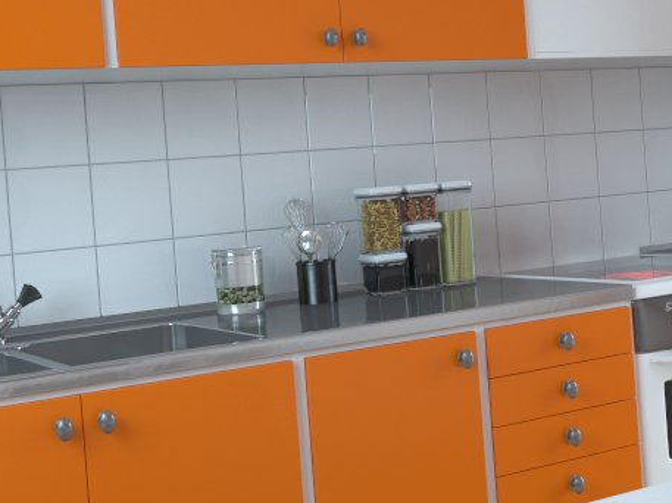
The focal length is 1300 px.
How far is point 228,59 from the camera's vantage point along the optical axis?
2.78 metres

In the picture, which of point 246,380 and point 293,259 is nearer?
point 246,380

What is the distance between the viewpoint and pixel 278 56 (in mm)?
2839

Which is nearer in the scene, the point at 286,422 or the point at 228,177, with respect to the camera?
the point at 286,422

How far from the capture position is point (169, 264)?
123 inches

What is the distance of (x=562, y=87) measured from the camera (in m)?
3.66

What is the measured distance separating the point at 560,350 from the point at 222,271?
78 centimetres

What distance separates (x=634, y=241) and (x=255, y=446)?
1.72m

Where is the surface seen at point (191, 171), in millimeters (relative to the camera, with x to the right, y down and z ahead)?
(-341, -192, 3134)

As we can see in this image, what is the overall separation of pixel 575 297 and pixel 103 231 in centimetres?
108

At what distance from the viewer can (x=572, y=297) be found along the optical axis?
9.33ft

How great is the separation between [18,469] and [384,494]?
28.7 inches

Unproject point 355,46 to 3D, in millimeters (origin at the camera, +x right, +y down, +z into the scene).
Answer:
(43, -463, 2928)

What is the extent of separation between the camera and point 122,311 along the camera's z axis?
3061 mm

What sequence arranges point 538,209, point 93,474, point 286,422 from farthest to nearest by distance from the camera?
point 538,209 → point 286,422 → point 93,474

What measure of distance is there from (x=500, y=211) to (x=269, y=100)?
75 centimetres

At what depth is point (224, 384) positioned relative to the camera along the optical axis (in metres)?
2.45

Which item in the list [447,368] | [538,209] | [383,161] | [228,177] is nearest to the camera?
[447,368]

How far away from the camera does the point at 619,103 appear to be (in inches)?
148

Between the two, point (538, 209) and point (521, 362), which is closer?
point (521, 362)

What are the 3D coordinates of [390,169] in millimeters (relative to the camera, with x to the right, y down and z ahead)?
(142, -213, 3396)

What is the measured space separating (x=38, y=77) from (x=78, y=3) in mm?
226

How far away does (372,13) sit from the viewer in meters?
2.95
